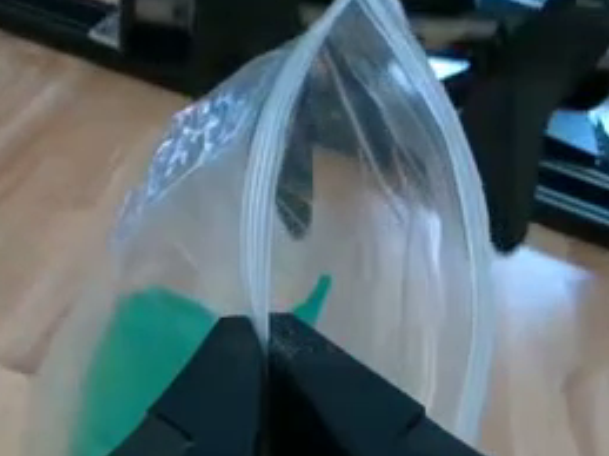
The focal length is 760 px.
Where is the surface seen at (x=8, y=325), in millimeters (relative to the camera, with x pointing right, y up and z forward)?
(-156, -52, 381)

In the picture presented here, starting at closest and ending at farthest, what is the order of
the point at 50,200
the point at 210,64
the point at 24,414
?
1. the point at 210,64
2. the point at 24,414
3. the point at 50,200

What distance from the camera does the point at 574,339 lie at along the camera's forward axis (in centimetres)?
52.5

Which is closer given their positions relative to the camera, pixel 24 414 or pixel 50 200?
pixel 24 414

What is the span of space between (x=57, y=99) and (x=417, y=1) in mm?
375

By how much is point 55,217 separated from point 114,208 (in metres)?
0.041

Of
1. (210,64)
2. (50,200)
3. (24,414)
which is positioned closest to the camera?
(210,64)

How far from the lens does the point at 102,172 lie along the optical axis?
20.04 inches

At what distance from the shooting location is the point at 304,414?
7.9 centimetres

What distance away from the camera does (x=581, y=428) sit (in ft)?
1.514

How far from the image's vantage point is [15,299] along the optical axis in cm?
39.5

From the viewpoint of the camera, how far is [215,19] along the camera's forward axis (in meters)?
0.245

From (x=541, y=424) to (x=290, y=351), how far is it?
397 mm

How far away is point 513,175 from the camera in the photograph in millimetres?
251

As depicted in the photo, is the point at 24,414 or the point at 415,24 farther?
the point at 24,414

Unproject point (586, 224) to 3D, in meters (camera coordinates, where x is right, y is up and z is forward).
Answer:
(0.208, 0.003, 0.619)

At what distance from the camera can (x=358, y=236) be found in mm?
158

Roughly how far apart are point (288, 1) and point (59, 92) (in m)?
0.372

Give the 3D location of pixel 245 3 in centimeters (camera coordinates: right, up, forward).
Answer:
(-2.0, 7.3, 24.6)

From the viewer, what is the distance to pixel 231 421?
7.2 centimetres

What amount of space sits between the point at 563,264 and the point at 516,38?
36.0 centimetres

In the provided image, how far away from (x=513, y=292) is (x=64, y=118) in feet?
1.113

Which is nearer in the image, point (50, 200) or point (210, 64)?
point (210, 64)
